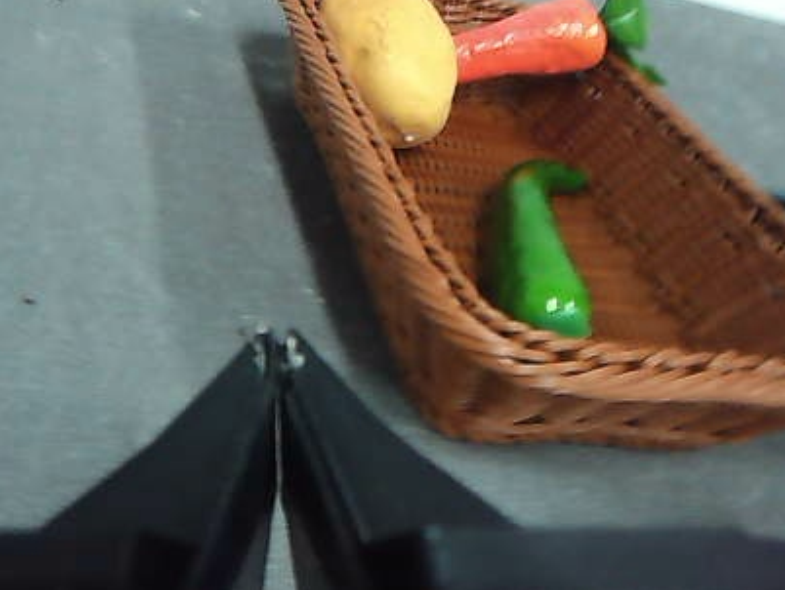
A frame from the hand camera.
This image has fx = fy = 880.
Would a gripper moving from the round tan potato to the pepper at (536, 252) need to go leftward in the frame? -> No
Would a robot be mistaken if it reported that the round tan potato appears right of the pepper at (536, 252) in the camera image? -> Yes
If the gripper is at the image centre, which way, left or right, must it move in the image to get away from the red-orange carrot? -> Left
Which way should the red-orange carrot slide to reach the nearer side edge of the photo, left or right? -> Right
